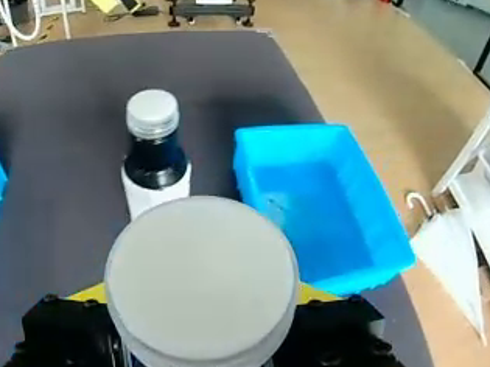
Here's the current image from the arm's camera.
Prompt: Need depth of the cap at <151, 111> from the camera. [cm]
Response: Approx. 24.6 centimeters

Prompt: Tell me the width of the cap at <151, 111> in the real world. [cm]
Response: Approx. 4.1 centimeters

